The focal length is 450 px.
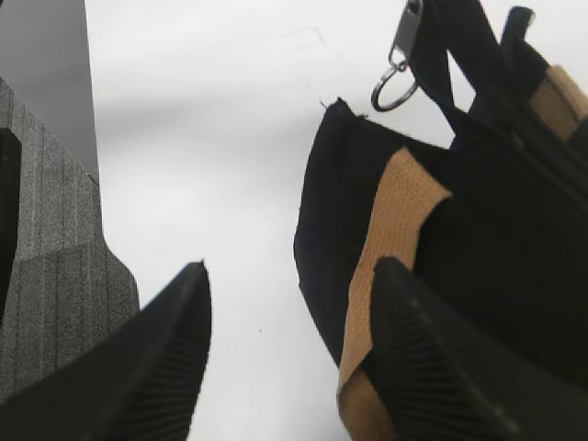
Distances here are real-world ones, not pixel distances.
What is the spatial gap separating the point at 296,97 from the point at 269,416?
10.85 inches

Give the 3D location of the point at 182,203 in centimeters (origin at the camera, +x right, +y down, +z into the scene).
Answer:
(-9.8, 0.0, 38.9)

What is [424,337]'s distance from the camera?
82mm

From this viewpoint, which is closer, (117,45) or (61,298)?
(117,45)

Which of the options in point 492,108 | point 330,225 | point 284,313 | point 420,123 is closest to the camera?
point 492,108

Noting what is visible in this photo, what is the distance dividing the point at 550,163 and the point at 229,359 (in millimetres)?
242

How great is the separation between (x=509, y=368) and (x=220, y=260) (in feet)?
0.983

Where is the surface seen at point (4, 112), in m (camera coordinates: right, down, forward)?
(-0.973, -0.305, 1.516)

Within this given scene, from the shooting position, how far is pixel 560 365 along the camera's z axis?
6.10 inches

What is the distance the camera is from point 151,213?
1.275 ft

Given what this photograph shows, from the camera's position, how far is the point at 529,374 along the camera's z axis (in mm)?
71

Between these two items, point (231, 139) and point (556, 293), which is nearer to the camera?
point (556, 293)

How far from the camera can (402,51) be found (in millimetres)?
168

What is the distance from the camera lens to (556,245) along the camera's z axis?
0.152m

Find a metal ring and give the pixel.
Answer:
[394,87]

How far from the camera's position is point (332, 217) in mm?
226

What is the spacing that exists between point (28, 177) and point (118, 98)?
1.077 metres

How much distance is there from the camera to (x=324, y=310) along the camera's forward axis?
0.283 meters
